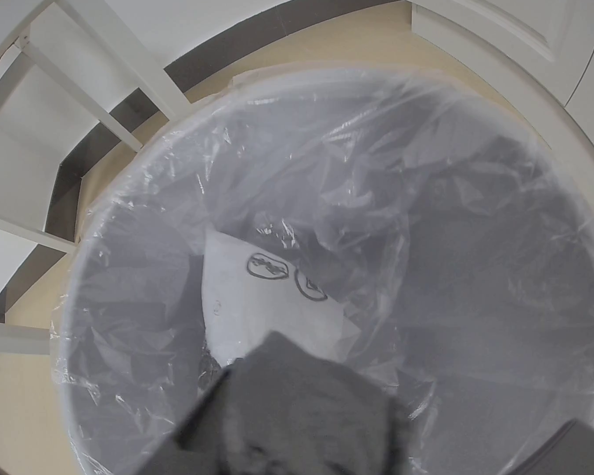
[INFO] the point at column 95, row 158 range from camera (m): 0.533
[INFO] the point at column 75, row 231 distance from viewpoint (m): 0.468
[INFO] distance from camera to the point at column 133, row 212 (m): 0.096
[INFO] depth of the point at column 52, row 196 (m): 0.415
[INFO] camera range to the point at column 233, row 62 (m): 0.531
[INFO] depth reading for the point at column 221, row 122 (m): 0.094
[INFO] range to the point at column 161, row 146 (m): 0.089
